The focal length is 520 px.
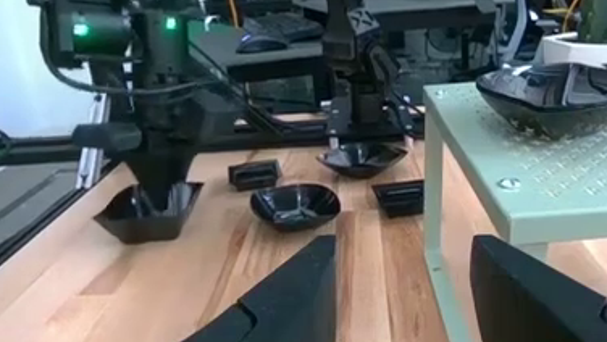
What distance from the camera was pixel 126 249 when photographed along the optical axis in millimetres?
526

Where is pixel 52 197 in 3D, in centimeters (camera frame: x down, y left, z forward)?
(3.2, 30.3, 67.3)

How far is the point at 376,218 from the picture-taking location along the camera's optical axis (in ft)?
1.721

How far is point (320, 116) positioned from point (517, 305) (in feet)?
2.617

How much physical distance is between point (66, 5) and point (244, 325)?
49.1 centimetres

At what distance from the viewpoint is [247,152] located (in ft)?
2.483

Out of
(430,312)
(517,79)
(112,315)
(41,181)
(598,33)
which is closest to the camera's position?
(517,79)

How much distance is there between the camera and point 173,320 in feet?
1.338

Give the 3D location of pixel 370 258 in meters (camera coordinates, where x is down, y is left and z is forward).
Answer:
(0.076, -0.059, 0.457)

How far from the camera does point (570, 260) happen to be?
418 mm

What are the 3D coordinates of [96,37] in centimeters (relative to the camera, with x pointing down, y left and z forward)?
(-12.2, 18.8, 50.1)

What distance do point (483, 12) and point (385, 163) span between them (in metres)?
0.869

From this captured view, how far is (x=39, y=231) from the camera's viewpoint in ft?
1.930

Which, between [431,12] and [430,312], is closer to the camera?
[430,312]

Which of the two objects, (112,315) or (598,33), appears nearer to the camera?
(112,315)

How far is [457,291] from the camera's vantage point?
394 millimetres

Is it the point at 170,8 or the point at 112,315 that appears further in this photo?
the point at 170,8

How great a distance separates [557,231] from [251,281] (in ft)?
0.990

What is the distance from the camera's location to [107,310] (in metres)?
0.430

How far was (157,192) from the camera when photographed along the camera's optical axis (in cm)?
54.3

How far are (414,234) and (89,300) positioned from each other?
0.283 metres

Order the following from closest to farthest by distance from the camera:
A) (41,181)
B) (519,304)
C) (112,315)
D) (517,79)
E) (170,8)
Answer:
(519,304) → (517,79) → (112,315) → (170,8) → (41,181)

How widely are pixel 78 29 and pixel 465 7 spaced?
1.061m
